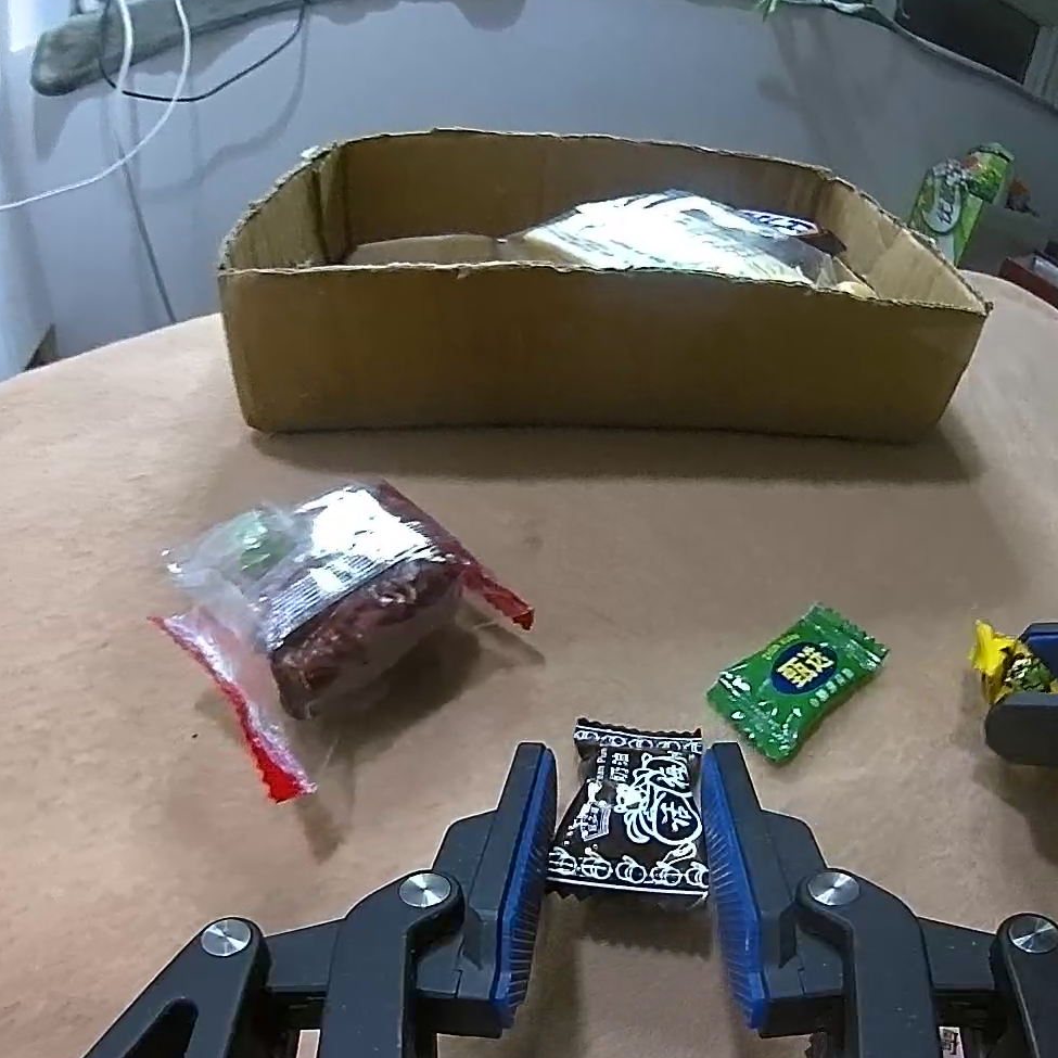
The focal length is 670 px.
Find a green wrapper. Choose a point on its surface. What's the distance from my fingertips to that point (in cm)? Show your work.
Where the fingertips would meet: pixel (628, 765), depth: about 13.1 cm
Green wrapper: pixel (782, 690), depth: about 15.4 cm
Forward = object depth - fingertip depth = 15.4 - 13.1 = 2.3 cm
Right of the fingertips: about 3.6 cm
Down from the fingertips: about -1.1 cm
Distance = sqrt(forward^2 + right^2 + down^2) = sqrt(2.3^2 + 3.6^2 + (-1.1)^2) = 4.4 cm
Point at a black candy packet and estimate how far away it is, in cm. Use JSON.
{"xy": [632, 827], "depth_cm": 11.7}
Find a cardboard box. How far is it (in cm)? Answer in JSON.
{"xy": [372, 297], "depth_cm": 15.9}
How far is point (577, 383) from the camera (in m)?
0.198
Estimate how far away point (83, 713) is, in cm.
12.5
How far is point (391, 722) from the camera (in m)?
0.143
